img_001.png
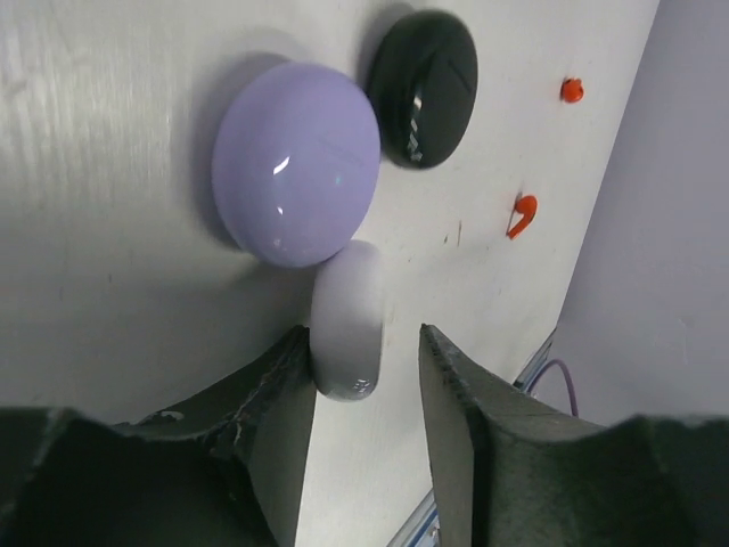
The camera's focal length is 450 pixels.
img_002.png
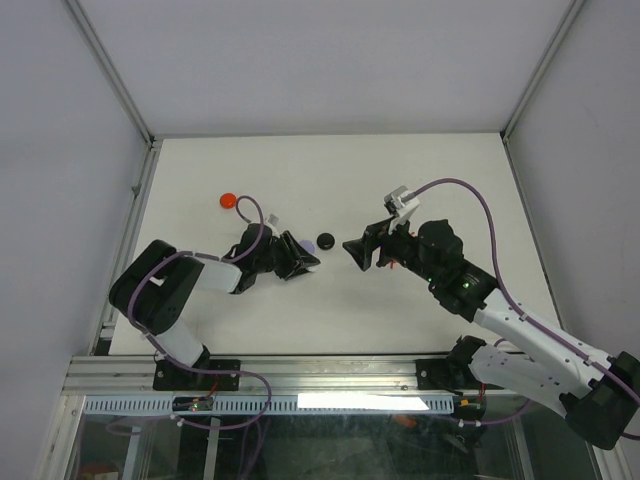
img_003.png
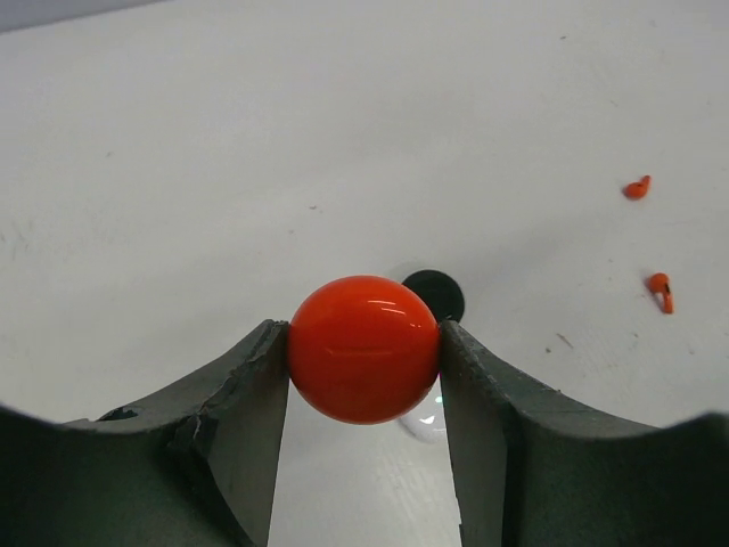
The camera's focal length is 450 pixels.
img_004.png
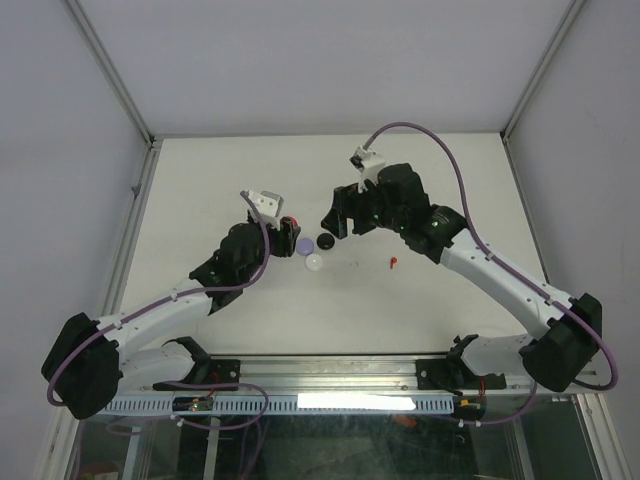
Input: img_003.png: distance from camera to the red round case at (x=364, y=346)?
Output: It's roughly 129 mm from the lens.
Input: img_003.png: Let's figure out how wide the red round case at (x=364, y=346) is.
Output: I'd say 45 mm.
